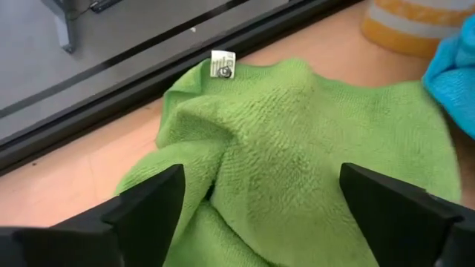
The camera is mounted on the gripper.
Query: If x were measured leftward from the right edge, which of the orange-yellow towel at column 406, row 24 and the image centre would have the higher x, the centre or the object?
A. the object
B. the centre
Result: B
Query: Which half of the photo should I crop off to keep the part of the blue towel at column 449, row 77, right or left?
A. right
B. left
Result: B
